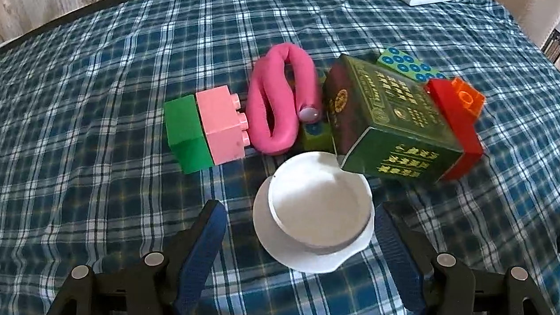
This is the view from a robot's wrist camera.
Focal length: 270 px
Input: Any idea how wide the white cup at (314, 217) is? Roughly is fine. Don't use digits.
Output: sixty millimetres
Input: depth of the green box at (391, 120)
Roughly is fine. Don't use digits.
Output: one hundred twenty millimetres
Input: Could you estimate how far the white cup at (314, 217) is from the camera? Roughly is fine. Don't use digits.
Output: one hundred fifteen millimetres
